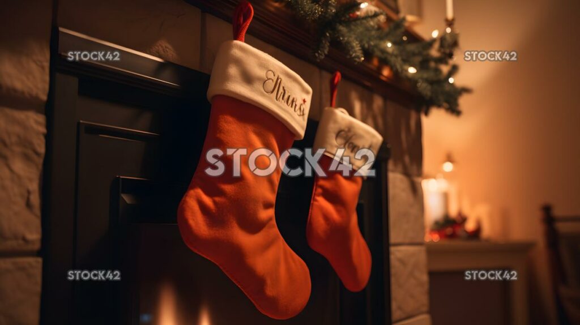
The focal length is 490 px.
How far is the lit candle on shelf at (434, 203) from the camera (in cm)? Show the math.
Edges: (424, 178), (429, 229)
Actual span ≈ 31.8 cm
Span in the image = √((429 - 424)² + (229 - 178)²) = 51 px
Depth = focal length × actual span / span in the image = 490 × 31.8 / 51 = 305.5 cm
